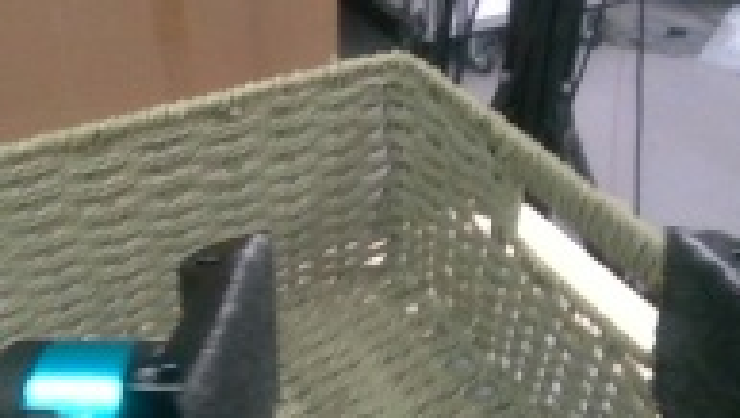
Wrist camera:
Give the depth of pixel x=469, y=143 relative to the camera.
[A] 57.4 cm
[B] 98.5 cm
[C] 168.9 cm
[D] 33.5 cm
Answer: [D] 33.5 cm
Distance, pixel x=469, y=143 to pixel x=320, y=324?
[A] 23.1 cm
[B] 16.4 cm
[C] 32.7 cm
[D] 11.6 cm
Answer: [D] 11.6 cm
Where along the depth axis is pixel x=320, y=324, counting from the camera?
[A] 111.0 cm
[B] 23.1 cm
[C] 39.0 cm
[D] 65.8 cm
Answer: [C] 39.0 cm
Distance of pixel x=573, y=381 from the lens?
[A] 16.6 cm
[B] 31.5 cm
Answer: [B] 31.5 cm
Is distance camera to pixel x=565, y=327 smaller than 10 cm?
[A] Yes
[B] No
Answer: [B] No
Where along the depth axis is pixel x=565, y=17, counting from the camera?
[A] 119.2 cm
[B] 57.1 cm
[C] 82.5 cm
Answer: [A] 119.2 cm
